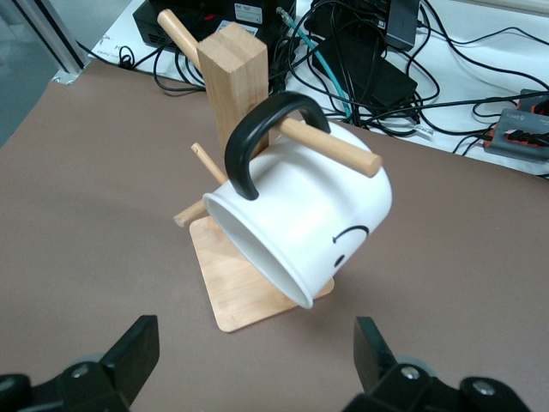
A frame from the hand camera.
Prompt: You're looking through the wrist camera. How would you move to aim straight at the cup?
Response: Right 0.019 meters, up 0.062 meters

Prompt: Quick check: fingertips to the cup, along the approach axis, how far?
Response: 0.017 meters

